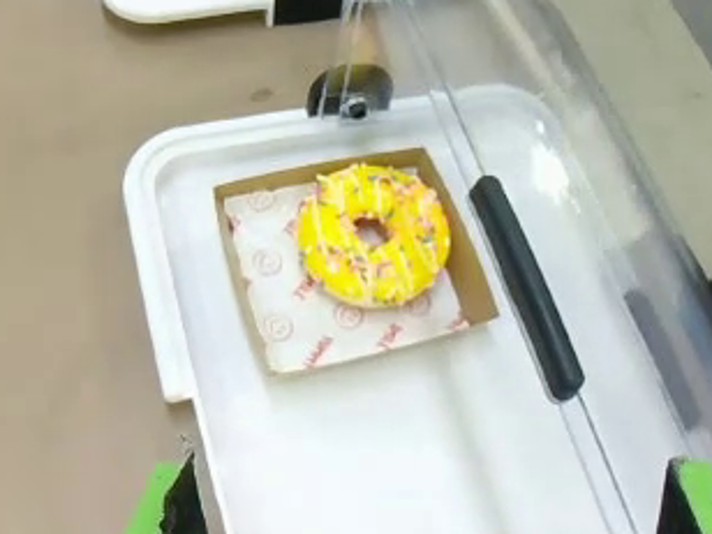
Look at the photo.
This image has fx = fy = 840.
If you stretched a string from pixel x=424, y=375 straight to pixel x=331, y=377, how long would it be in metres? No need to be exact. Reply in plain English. Measured in 3D, the distance from pixel x=424, y=375 to pixel x=331, y=377 is 0.06 metres.
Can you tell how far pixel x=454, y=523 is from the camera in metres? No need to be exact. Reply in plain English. The z-distance from the camera to pixel x=454, y=523 is 0.45 metres.
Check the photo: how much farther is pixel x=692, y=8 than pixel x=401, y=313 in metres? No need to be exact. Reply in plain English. The front-to-back separation from pixel x=401, y=313 back to pixel x=692, y=8 is 1.60 metres.
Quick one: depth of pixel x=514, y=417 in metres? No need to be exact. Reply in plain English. Along the camera's viewing axis, pixel x=514, y=417 is 0.49 metres out.
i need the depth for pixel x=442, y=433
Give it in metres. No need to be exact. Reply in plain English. Pixel x=442, y=433 is at a depth of 0.48 metres.
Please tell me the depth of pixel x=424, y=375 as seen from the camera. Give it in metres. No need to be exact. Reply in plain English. Along the camera's viewing axis, pixel x=424, y=375 is 0.49 metres out.
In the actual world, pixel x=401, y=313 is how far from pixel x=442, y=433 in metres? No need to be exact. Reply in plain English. distance from pixel x=401, y=313 to pixel x=442, y=433 is roughly 0.08 metres
